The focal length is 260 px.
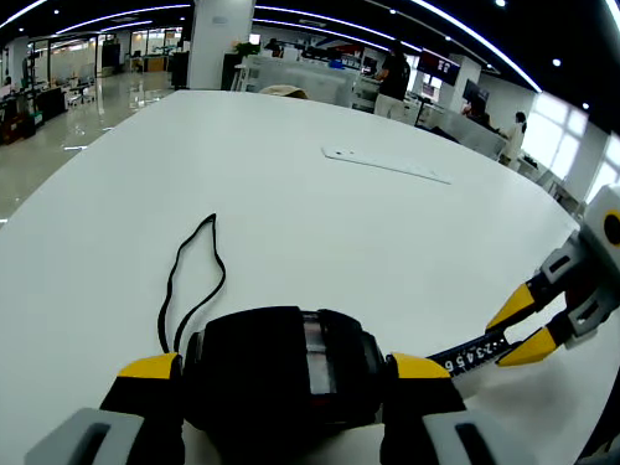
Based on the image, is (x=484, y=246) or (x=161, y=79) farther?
(x=161, y=79)

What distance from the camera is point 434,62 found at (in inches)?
113.02

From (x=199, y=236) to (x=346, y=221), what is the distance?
6.35 inches

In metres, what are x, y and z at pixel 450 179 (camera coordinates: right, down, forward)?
(0.335, -0.127, 0.554)

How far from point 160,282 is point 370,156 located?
45.1 centimetres

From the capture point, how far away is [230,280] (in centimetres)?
19.5

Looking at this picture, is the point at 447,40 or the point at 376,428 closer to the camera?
the point at 376,428

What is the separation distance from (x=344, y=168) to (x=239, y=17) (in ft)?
17.658

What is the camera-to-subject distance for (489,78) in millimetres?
4850

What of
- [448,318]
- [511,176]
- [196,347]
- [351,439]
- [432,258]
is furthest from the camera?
[511,176]

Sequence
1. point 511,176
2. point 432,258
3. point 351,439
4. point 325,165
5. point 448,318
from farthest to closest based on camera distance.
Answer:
1. point 511,176
2. point 325,165
3. point 432,258
4. point 448,318
5. point 351,439

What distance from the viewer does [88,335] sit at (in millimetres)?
121

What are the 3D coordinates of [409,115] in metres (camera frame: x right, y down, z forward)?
(1.327, -1.531, 3.053)

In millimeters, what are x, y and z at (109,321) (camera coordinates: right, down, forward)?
(-138, 62, 136)

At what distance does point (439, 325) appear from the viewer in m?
0.203

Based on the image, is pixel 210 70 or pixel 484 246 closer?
pixel 484 246

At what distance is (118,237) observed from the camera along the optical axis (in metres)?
0.198

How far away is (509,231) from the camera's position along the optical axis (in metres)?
0.423

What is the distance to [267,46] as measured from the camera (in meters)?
4.911

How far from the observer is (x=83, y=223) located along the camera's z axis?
196 mm

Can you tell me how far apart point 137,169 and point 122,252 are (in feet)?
0.550

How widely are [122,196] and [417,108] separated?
3740 mm

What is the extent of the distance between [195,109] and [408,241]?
1.927 ft
